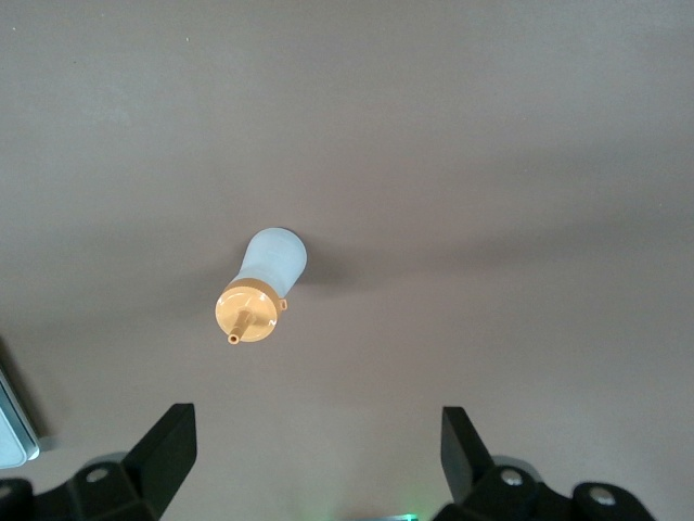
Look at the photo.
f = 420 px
> Checking: how far is point 478,181 from my camera right now?
approximately 47 centimetres
> how far is it point 516,309 to point 29,86
approximately 61 centimetres
> camera distance: point 312,431 less than point 301,213? Answer yes or no.
no
> Work out how far point 328,110 is from the camera's viewpoint.
approximately 44 centimetres
> Which is closer to the camera if you compare point 516,309 and point 163,16?
point 163,16
> What depth does the camera see point 29,86 at?
approximately 44 centimetres
